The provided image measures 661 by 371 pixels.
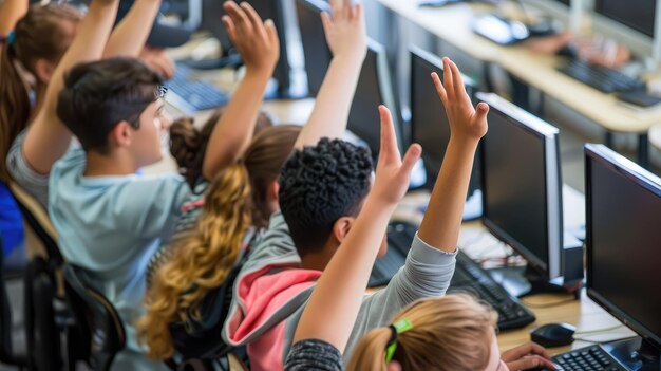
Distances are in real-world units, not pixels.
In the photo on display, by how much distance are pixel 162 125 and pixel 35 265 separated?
1.78 ft

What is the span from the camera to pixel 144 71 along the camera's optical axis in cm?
423

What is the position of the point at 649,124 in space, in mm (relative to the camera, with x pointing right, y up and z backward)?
(1077, 206, -5242)

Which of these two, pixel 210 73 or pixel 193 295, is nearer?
pixel 193 295

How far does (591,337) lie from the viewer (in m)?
3.56

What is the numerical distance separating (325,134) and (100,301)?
2.48 ft

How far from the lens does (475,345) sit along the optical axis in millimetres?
2417

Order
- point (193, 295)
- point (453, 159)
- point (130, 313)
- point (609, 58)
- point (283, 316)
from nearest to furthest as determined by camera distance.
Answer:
point (453, 159) → point (283, 316) → point (193, 295) → point (130, 313) → point (609, 58)

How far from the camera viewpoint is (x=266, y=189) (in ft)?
12.4

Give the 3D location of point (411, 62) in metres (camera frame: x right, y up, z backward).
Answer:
(0.24, 0.36, -4.57)

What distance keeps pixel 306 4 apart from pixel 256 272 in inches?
93.6

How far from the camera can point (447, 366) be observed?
7.74 ft

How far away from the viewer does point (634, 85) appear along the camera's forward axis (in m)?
5.63

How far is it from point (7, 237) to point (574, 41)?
2393mm

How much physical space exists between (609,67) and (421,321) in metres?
3.70

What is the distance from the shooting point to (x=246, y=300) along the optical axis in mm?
3184

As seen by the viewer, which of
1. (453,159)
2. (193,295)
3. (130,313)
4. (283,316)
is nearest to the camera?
(453,159)

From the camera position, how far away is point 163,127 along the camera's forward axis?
4.55m

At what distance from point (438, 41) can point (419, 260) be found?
222 inches

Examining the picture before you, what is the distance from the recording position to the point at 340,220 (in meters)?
3.14

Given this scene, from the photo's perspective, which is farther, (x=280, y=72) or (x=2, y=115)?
(x=280, y=72)

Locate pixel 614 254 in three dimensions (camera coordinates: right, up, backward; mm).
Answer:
(614, -149, -3366)

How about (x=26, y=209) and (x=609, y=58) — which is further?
(x=609, y=58)
